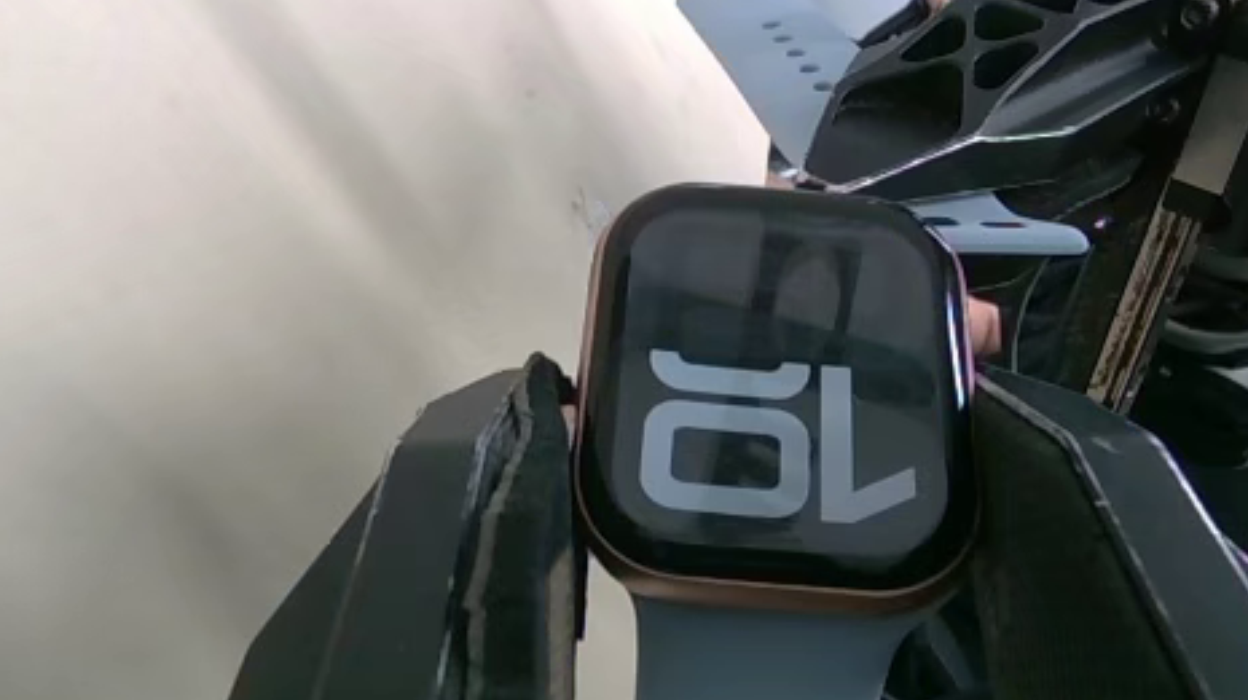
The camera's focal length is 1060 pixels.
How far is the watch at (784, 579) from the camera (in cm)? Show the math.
Real size ≈ 2.7 cm
Edge pixels: (618, 579), (956, 579)
Size in pixels = 956 - 618 = 338 px
Distance from the camera = focal length × real size / size in pixels = 1060 × 2.7 / 338 = 8.5 cm
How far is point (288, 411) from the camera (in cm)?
13.9
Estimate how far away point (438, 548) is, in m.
0.07
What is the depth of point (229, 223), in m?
0.14
